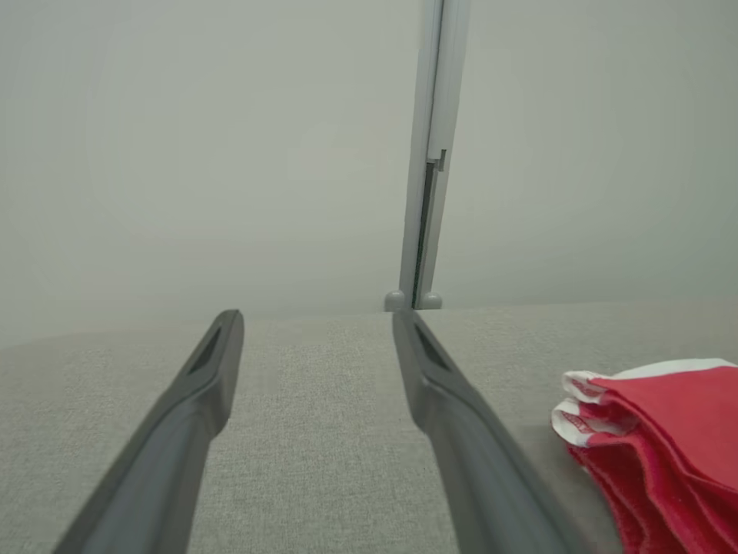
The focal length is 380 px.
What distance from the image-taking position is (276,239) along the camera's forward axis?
0.681 m

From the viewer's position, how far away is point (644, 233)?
2.549 ft

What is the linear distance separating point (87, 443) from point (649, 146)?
0.895 metres

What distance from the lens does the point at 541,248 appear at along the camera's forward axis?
0.759 m

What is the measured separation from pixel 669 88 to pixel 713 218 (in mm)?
286

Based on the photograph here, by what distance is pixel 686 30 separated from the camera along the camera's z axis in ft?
2.085

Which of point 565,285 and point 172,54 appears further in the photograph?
point 565,285

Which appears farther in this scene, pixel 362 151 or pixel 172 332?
pixel 362 151

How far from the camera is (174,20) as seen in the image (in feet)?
1.716

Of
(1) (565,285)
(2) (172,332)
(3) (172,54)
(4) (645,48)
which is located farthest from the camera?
(1) (565,285)

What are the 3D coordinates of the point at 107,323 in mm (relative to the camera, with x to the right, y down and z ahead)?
(-513, 91, 684)

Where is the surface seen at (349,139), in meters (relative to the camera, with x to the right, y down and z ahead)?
(-0.033, -0.226, 0.634)

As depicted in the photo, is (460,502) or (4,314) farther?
(4,314)

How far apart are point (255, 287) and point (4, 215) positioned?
449 mm

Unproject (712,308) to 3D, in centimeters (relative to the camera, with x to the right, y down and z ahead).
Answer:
(40.4, 3.7, 47.5)

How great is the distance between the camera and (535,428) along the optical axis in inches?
10.45

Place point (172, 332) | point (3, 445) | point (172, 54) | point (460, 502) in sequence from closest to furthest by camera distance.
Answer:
point (460, 502) < point (3, 445) < point (172, 332) < point (172, 54)

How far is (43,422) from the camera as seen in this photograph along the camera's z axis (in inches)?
9.77

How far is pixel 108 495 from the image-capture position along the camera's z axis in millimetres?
49

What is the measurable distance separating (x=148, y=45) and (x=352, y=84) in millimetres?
307

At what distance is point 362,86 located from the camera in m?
0.605

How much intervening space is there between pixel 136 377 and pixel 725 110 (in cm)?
97.7

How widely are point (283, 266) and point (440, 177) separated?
0.322m
